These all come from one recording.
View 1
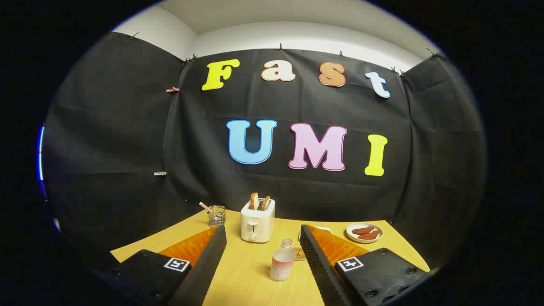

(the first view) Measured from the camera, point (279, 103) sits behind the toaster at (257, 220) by 17.5 inches.
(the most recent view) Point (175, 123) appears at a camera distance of 38.3 inches.
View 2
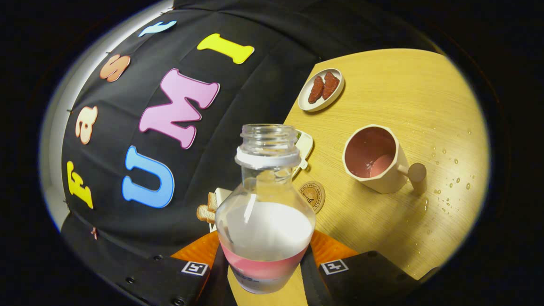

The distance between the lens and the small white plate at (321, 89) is 18.4 inches.
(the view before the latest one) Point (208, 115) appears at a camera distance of 38.7 inches.
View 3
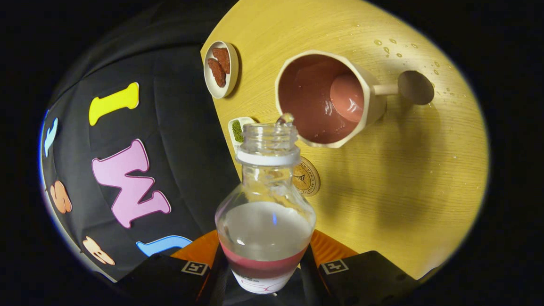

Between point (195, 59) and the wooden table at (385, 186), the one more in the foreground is the wooden table at (385, 186).
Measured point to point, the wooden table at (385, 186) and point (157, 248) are 32.7 inches apart.
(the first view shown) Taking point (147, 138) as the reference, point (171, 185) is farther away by 5.4 inches.
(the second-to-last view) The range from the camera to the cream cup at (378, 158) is 9.0 inches.
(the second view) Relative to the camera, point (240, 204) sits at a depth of 3.1 inches.
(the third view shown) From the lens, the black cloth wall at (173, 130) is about 20.8 inches away.
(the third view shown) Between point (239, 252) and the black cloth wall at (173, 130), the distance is 24.5 inches.
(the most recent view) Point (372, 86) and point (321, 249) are 5.4 inches apart.
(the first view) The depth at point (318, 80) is 37.6 inches.
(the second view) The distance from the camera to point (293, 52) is 28.2 inches.
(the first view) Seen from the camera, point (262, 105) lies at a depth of 37.8 inches.
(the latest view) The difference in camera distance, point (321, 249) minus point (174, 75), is -17.8 inches.
